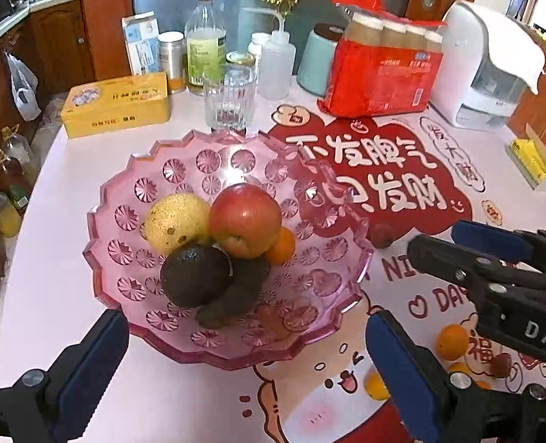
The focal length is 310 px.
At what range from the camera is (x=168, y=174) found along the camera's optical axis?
0.35 metres

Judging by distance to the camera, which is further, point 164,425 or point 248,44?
point 248,44

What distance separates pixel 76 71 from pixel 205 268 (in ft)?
6.66

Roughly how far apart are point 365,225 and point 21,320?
0.39m

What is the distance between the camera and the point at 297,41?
0.60m

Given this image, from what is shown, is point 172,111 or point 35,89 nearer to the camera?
point 172,111

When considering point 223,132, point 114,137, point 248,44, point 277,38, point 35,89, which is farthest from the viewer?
point 35,89

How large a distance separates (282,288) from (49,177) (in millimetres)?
372

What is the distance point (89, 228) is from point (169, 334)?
0.421 feet

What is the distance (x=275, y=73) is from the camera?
0.52 metres

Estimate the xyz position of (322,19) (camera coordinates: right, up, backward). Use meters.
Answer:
(0.116, 0.433, -0.566)

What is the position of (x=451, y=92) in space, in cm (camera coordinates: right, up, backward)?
(40.9, 28.9, -58.1)

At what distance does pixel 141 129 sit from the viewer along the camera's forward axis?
46.2 centimetres

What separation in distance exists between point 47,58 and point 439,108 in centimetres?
209.0

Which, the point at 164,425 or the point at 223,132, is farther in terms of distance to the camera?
the point at 223,132

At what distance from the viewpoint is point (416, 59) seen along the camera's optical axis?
0.50 metres

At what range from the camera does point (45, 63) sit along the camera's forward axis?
1413mm

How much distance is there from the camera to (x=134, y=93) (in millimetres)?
445

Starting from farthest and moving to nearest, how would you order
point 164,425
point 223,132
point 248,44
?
point 248,44
point 223,132
point 164,425

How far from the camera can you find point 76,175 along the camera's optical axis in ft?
1.27

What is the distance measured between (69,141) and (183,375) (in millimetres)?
413

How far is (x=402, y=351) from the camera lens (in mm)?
86

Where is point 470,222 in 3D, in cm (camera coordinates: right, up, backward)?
(13.1, 0.0, -17.8)
